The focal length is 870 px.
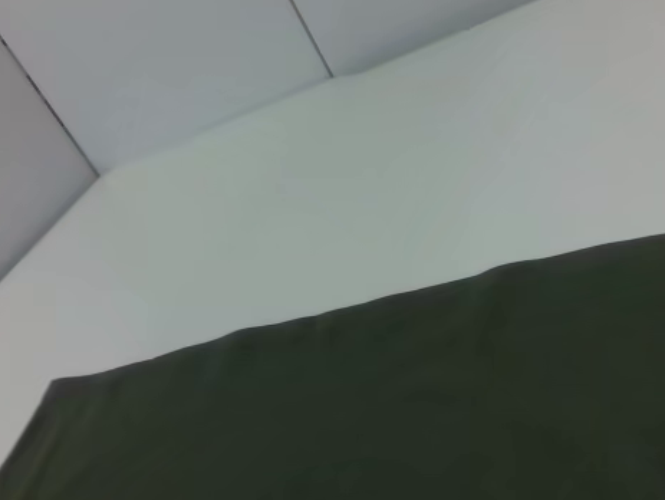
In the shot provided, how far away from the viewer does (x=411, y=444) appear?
1.377 feet

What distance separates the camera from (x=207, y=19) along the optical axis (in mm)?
998

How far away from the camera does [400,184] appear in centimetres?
67.7

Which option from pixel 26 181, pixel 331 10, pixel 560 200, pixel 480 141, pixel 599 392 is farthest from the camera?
pixel 26 181

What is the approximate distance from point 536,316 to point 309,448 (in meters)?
0.14

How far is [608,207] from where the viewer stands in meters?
0.51

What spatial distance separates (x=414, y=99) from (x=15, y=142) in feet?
1.80

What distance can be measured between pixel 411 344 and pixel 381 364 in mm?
20

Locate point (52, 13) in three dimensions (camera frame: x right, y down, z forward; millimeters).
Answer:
(-339, -286, 1043)

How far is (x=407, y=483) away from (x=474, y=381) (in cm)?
6.6

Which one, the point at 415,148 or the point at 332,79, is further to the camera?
the point at 332,79

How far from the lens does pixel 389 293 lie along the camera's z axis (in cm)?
54.7

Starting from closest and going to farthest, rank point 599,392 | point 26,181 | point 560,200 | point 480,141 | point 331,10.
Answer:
point 599,392 → point 560,200 → point 480,141 → point 331,10 → point 26,181

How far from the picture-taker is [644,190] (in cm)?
50.2

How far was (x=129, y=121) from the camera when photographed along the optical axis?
1.12 m

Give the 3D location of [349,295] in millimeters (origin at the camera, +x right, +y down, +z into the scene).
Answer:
(11, 30, 571)

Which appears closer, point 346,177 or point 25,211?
point 346,177

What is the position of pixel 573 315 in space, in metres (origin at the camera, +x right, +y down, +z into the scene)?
(0.119, 0.032, 0.440)

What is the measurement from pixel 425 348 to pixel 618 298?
10.3cm

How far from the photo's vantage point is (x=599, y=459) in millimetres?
356

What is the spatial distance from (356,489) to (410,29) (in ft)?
2.12

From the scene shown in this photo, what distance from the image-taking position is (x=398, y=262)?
576 millimetres
